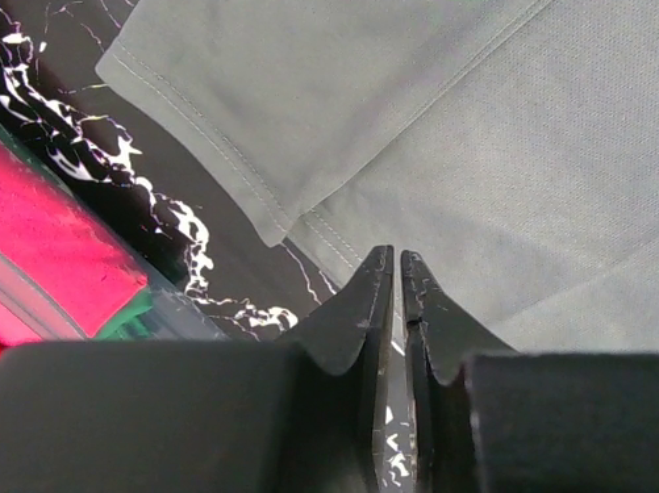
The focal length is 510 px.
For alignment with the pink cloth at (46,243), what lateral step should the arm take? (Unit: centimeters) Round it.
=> Something like 18 centimeters left.
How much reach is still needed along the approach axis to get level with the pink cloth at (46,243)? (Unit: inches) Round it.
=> About 3 inches along the axis.
